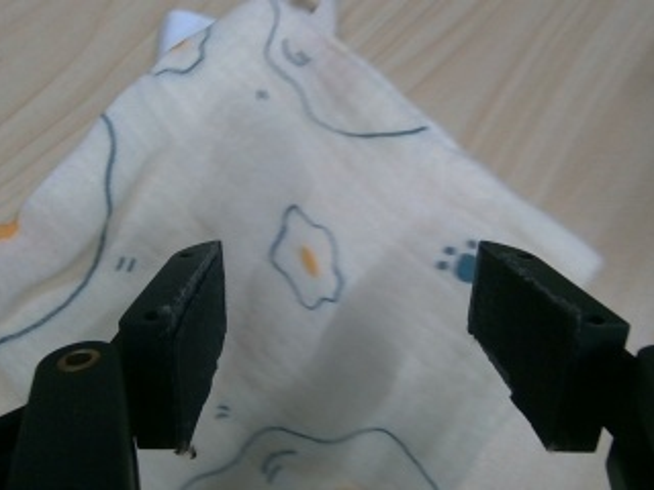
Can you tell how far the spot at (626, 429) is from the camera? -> The depth of the spot at (626, 429) is 2.6 in.
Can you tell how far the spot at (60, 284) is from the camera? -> The depth of the spot at (60, 284) is 5.2 in.
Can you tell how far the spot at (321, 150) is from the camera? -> The depth of the spot at (321, 150) is 6.1 in.
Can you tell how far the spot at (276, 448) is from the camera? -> The depth of the spot at (276, 448) is 5.0 in.
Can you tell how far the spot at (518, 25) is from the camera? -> The depth of the spot at (518, 25) is 7.7 in.
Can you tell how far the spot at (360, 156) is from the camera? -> The depth of the spot at (360, 156) is 6.2 in.
